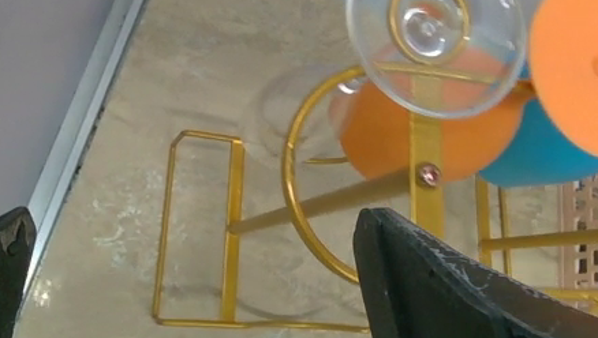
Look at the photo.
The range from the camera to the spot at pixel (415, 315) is 11.7 cm.
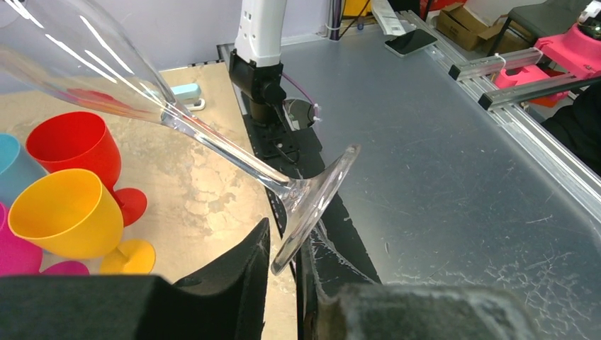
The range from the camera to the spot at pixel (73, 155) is 39.8 cm.
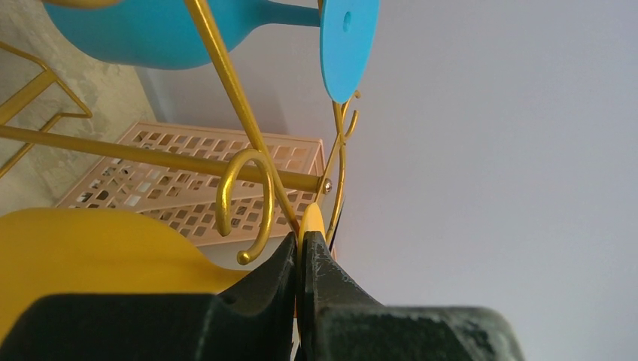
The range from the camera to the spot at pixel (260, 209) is 43.0 cm.
